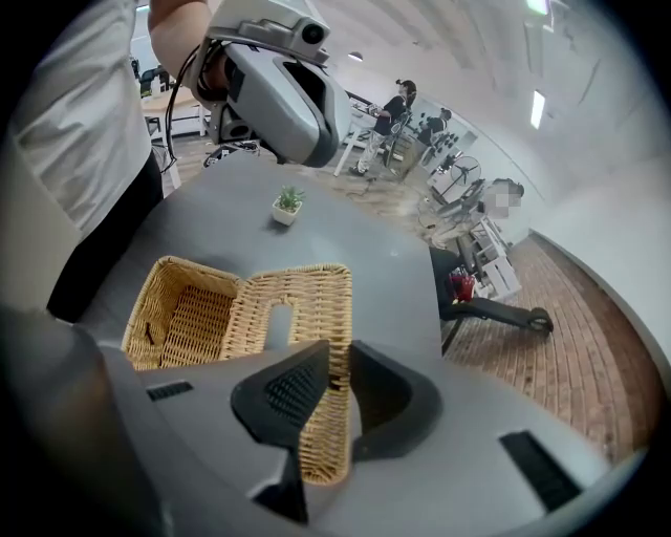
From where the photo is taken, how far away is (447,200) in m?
3.634

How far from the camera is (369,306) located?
34.4 centimetres

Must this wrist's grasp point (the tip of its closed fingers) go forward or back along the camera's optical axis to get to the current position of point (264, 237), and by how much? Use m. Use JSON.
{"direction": "forward", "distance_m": 0.215}

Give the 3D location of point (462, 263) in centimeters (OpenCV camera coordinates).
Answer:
(77.8, -0.6, 85.6)

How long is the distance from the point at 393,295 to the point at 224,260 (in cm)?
38.7

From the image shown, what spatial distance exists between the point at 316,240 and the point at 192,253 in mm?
265

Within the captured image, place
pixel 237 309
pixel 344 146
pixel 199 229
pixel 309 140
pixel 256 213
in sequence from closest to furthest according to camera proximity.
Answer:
1. pixel 309 140
2. pixel 237 309
3. pixel 199 229
4. pixel 256 213
5. pixel 344 146

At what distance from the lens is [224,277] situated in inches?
6.81

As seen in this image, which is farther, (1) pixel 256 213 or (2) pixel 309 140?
(1) pixel 256 213

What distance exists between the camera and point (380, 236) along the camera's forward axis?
0.483m

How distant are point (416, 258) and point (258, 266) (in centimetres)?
47.6

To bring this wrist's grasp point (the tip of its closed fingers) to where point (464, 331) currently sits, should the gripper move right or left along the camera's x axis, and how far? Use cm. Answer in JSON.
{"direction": "right", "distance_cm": 127.1}

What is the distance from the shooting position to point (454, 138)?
307.6 cm

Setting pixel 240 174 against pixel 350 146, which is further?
pixel 350 146

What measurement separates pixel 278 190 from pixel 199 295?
332 mm

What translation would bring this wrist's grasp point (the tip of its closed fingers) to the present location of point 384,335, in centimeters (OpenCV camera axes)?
(10.4, 10.1, 21.7)

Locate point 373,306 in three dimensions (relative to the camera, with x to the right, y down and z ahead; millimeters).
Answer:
(77, 95, 348)

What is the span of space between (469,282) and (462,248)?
381 millimetres

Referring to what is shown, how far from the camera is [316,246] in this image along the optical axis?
1.194ft

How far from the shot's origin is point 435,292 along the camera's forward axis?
470mm

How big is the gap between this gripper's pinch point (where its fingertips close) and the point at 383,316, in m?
0.270

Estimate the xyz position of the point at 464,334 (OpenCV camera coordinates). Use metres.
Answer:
(1.239, 0.688, 1.255)

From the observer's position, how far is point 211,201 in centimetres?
30.1

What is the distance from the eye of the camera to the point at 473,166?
2725 millimetres

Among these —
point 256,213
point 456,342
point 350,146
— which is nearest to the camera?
point 256,213

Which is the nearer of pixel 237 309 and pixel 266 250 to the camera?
pixel 237 309

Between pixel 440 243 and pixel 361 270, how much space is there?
7.862 ft
